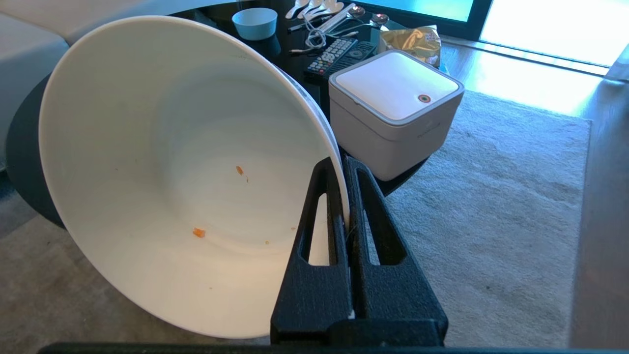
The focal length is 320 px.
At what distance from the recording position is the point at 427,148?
480mm

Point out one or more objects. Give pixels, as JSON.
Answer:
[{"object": "dish", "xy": [162, 162]}]

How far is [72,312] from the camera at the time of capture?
2.638ft

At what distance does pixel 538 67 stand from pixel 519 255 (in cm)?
115.4

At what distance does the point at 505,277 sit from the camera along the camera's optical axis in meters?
0.831

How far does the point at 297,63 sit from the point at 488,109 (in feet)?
3.160

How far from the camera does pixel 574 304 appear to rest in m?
0.783

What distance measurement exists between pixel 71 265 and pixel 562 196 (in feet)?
4.918

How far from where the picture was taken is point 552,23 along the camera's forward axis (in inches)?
67.69

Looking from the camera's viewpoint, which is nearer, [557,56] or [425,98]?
[425,98]

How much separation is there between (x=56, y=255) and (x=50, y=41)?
2.152 ft

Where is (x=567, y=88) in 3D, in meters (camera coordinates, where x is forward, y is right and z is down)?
(1.421, 1.139, -0.407)

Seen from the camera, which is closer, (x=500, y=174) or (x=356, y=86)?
(x=356, y=86)

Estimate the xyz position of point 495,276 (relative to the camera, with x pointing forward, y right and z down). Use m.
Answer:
(0.834, 0.475, 0.258)

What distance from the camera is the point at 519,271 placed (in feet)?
2.756

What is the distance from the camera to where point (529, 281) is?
2.699 feet

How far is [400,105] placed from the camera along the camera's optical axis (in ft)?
1.357

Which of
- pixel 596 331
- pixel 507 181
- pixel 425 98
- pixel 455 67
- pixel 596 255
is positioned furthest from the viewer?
pixel 455 67
